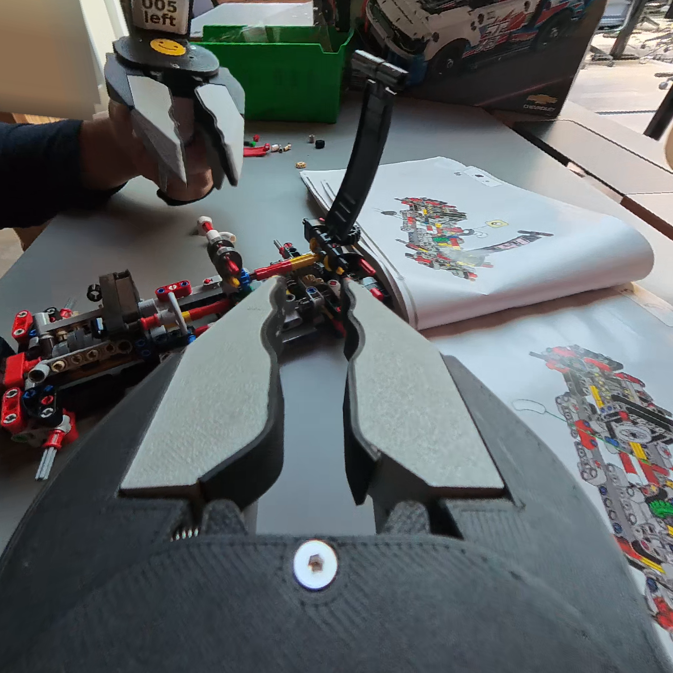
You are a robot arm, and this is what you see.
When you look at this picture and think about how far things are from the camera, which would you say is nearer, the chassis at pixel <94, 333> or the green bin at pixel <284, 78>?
The chassis is closest.
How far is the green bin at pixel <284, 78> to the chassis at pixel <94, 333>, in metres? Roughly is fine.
Just about 0.51 metres.
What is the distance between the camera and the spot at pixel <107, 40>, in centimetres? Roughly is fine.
The spot at pixel <107, 40> sits about 375 centimetres away.
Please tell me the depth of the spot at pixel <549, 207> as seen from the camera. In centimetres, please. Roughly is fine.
The camera is 33 centimetres from the spot at pixel <549, 207>.
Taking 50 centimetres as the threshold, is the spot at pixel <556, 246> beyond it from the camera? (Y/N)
N
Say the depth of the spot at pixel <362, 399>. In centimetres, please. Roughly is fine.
About 8 centimetres.
